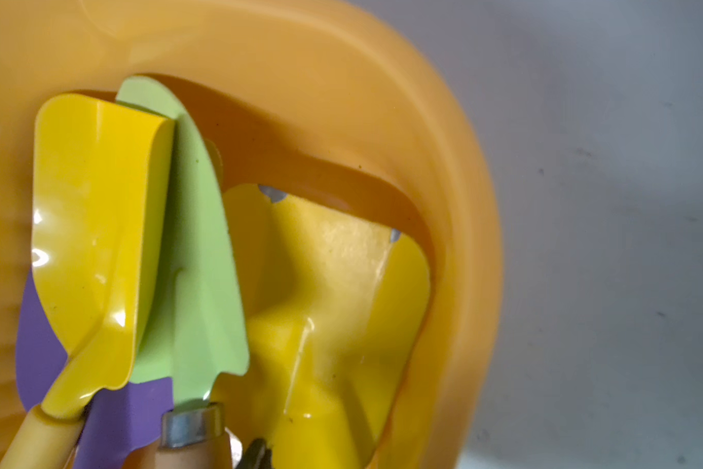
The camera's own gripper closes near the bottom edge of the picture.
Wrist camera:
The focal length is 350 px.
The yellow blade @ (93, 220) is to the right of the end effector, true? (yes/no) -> No
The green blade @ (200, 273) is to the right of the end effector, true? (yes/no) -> No
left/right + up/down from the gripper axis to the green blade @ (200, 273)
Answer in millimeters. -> Left: 40 mm, then up: 38 mm
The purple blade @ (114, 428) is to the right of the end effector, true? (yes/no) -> No
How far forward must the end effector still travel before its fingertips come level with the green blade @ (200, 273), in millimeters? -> About 28 mm
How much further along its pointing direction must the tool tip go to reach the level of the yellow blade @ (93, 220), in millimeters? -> About 39 mm
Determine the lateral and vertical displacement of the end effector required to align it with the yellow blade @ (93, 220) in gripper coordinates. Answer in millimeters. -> Left: 76 mm, then up: 49 mm
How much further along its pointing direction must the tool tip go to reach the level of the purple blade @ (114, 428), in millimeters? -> About 19 mm
